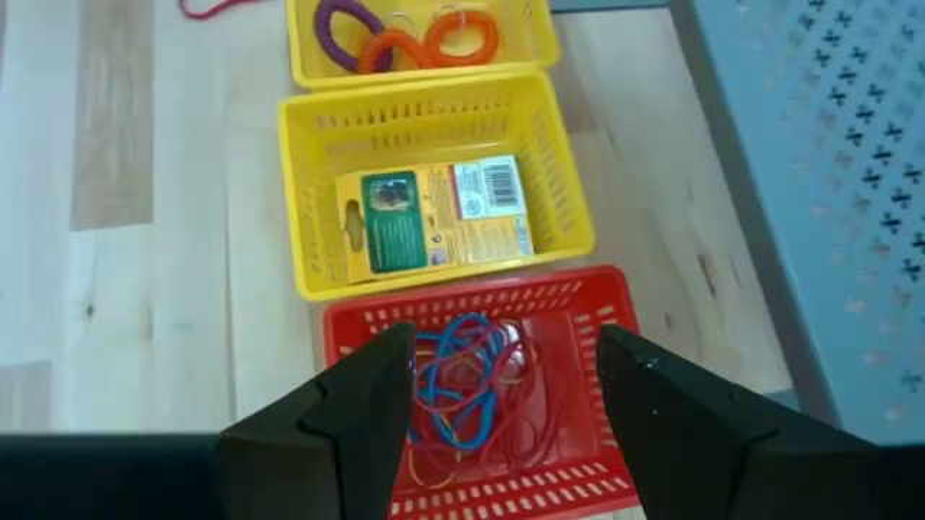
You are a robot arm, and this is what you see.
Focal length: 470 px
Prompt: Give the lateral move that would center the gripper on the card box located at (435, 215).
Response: left: 0.027 m

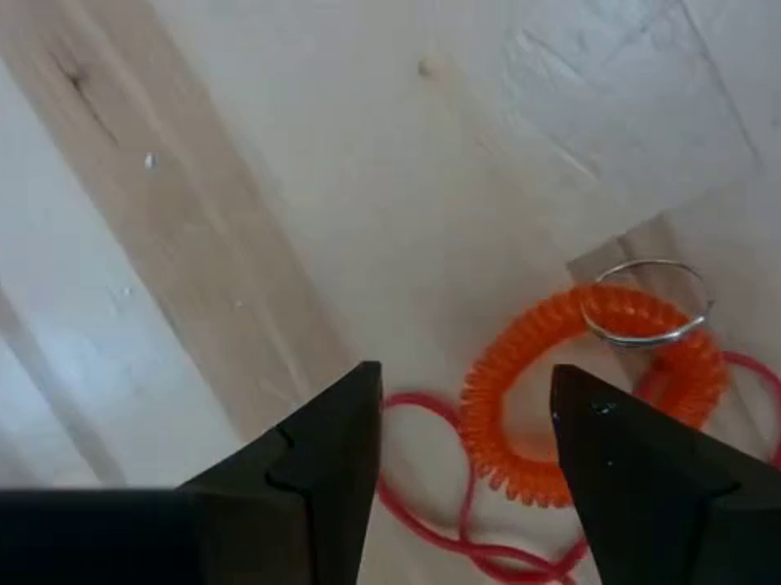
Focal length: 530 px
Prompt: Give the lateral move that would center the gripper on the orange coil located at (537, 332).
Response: right: 0.015 m

